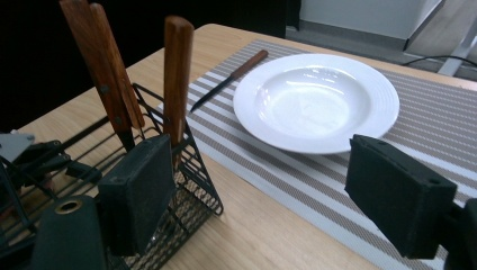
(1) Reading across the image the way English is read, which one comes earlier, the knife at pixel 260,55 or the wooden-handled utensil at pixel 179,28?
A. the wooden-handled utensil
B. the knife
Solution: A
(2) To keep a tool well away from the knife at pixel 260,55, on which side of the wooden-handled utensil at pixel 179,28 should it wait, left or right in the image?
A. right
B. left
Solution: B
